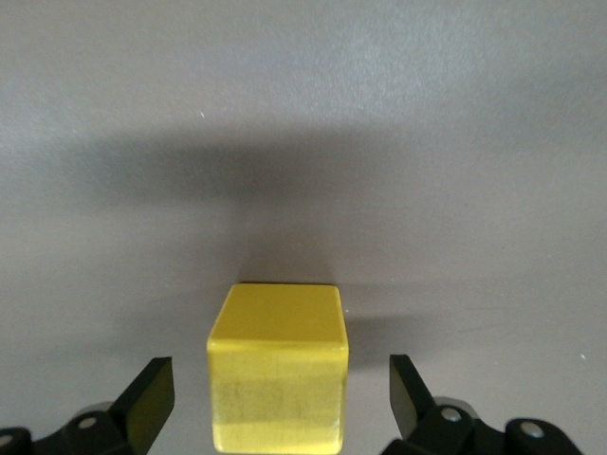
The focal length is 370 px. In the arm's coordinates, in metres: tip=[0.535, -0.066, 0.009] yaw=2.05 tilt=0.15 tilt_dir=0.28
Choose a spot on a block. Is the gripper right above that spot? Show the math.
Block: at (277, 378)
Going straight down, the gripper lands at: (281, 362)
Gap right in the picture ≈ 0.002 m
Gap up in the picture ≈ 0.019 m (measured parallel to the ground, though from here the point appears below the landing spot)
Picture right, in the arm's axes = (cos(yaw), sin(yaw)) = (cos(2.05), sin(2.05)) = (-0.461, 0.887)
Picture up, in the arm's axes = (-sin(yaw), cos(yaw)) = (-0.887, -0.461)
Move = gap right * picture right + gap up * picture up = 0.002 * (-0.461, 0.887) + 0.019 * (-0.887, -0.461) = (-0.018, -0.007) m
New position = tip + move = (0.535, -0.066) + (-0.018, -0.007) = (0.517, -0.073) m
Length of the move = sqrt((-0.018)^2 + (-0.007)^2) = 0.019 m
Lined up (within 0.02 m)? 0.019 < 0.02, so yes
